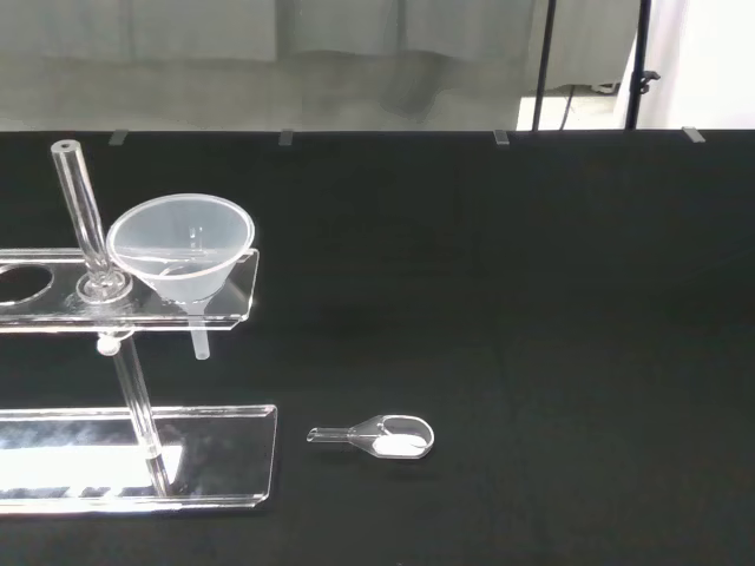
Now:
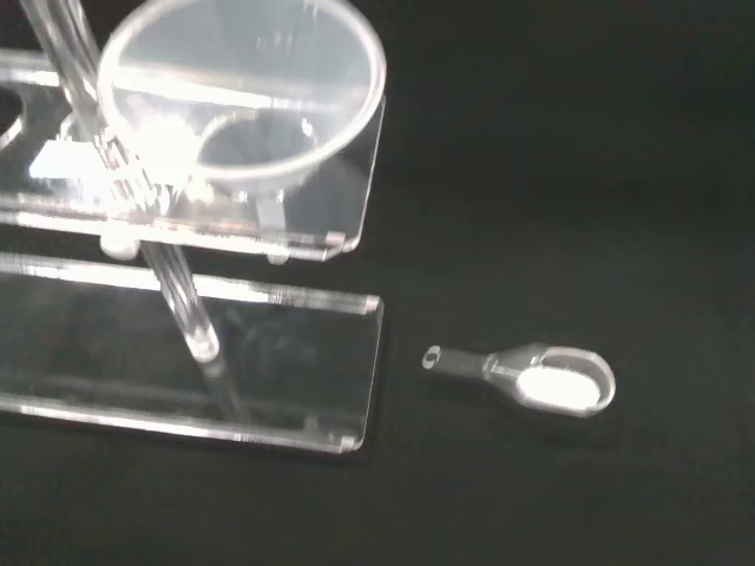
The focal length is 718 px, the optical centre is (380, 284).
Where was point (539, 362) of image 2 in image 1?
[382, 426]
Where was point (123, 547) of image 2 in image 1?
out of view
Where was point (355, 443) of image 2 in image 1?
[263, 496]
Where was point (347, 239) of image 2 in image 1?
[241, 315]
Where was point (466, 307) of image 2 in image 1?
[336, 404]
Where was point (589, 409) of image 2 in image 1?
[420, 454]
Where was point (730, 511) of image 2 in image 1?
[518, 504]
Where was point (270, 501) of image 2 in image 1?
[204, 542]
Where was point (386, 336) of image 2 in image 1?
[281, 429]
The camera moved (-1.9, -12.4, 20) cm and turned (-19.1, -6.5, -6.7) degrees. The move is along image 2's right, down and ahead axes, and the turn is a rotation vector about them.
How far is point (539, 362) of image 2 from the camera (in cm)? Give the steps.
In image 1: (382, 426)
Lens distortion: small
Corrected for the turn = (382, 426) rotated by (19.1, 6.5, 6.7) degrees = (461, 189)
Disparity in y = 189 - 362 = -173 px
Pixels from centre = 189 - 284 = -95 px
Depth = (focal length * move down - pixels from centre * move ahead) / disparity = (718 * (-12.4) - (-95) * 20) / (-173) = (-8903.2 - (-1900)) / (-173) = -7003.2 / (-173) = 40.5 cm
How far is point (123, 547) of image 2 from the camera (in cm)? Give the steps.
In image 1: out of view, so can't triangulate
Depth: about 36.6 cm
